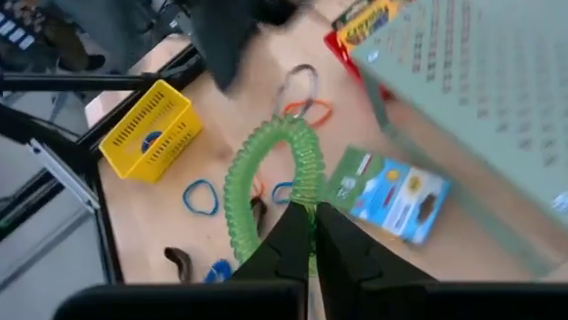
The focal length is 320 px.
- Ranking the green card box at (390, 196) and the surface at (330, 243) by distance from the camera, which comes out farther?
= green card box at (390, 196)
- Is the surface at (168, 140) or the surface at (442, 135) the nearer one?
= surface at (442, 135)
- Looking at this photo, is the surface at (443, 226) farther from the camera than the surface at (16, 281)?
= Nope
